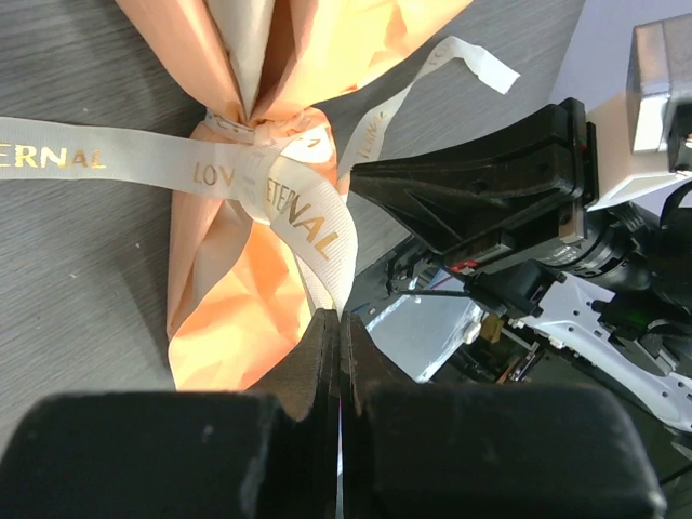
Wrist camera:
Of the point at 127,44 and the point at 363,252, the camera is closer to the point at 127,44.
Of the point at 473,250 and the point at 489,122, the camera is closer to the point at 473,250.
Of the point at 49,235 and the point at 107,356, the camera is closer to the point at 49,235.
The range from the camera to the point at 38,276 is 0.202 meters.
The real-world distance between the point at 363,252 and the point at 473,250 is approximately 0.192 meters.
